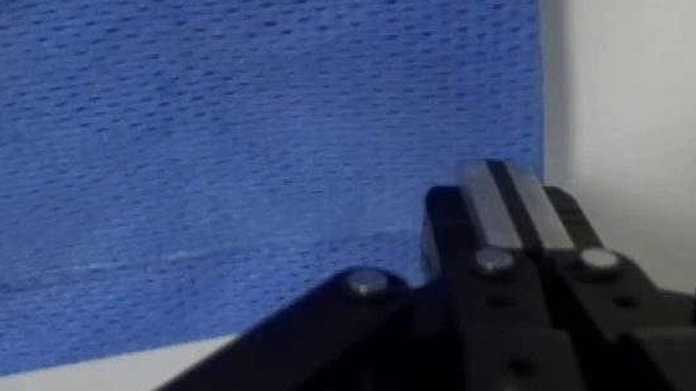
Distance, the folded blue cloth seen at <130, 25> to the spot at pixel <562, 116>?
a: 23 cm b: 2 cm c: 5 cm d: 10 cm
Answer:
d
Is the folded blue cloth seen at <130, 25> nearer to the point the photo was taken from than the spot at pixel <679, 250>?
a: No b: Yes
Answer:
b
What distance is the spot at pixel <580, 161> from the camera at?
a: 40 cm b: 23 cm
Answer:
b
Distance of the spot at pixel <580, 161> relative to the spot at pixel <679, 250>?
a: 9 cm b: 5 cm
Answer:
b
how far away is the spot at pixel <7, 324> from the camera in this shot
a: 8 cm b: 16 cm c: 12 cm d: 23 cm
Answer:
d
Straight-line distance, the spot at pixel <7, 324> to the spot at pixel <682, 224>?
a: 34 cm b: 17 cm
Answer:
b
